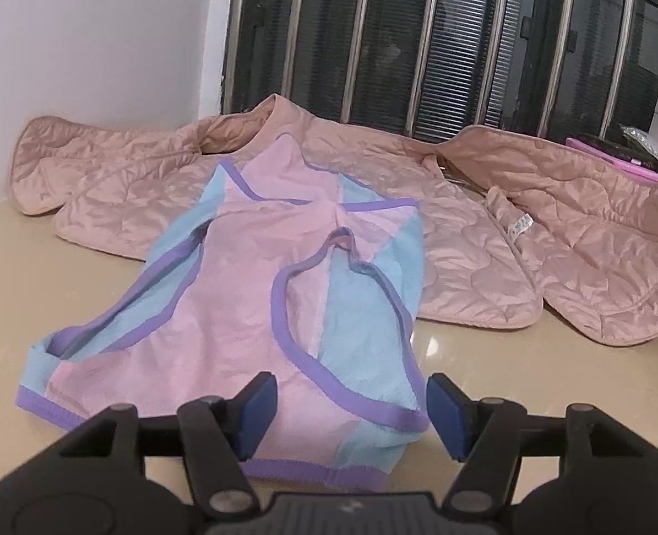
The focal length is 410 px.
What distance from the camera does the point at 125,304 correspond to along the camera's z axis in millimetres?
274

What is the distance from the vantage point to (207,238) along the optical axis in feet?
1.095

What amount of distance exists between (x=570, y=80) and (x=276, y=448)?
0.837m

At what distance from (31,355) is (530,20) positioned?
96.8 cm

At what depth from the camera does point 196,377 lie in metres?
0.221

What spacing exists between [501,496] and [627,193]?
55.8 centimetres

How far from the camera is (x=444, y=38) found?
723 mm

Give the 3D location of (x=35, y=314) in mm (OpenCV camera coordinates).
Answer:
(-227, 33, 254)

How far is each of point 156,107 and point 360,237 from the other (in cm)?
66.1

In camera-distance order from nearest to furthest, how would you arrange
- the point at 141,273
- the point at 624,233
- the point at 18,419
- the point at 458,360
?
the point at 18,419, the point at 458,360, the point at 141,273, the point at 624,233

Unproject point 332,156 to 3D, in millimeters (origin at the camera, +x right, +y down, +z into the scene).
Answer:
(5, -197, 710)

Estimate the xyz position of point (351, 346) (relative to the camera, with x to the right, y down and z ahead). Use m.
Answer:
(0.014, 0.052, 0.263)

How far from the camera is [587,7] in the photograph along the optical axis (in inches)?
22.90

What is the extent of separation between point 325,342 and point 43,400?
0.584 ft

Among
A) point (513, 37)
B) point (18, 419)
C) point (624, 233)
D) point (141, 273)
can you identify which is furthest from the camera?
point (513, 37)

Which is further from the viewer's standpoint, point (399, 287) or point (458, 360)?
point (399, 287)

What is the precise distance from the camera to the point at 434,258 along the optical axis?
15.39 inches

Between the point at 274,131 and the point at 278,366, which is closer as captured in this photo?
the point at 278,366

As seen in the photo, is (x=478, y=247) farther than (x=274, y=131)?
No

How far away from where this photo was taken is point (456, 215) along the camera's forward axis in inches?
20.36

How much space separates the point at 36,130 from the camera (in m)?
0.483

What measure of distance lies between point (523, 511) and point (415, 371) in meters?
0.201

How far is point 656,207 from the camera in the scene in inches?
14.44
